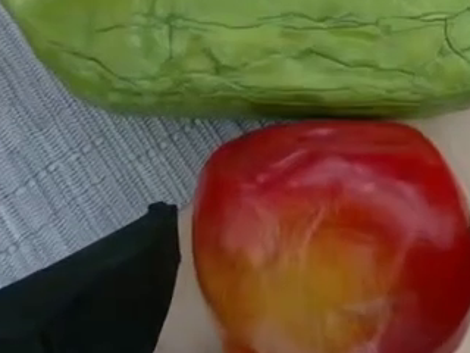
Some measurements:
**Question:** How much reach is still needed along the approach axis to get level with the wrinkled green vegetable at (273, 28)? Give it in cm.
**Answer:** Looks like 0.9 centimeters.

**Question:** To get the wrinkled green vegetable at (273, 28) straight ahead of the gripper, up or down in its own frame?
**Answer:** Move the gripper up.

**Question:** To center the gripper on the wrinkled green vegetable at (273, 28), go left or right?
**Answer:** Left, no doubt.

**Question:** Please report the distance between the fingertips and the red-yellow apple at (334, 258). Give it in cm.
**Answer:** About 2.4 centimeters from the red-yellow apple at (334, 258).

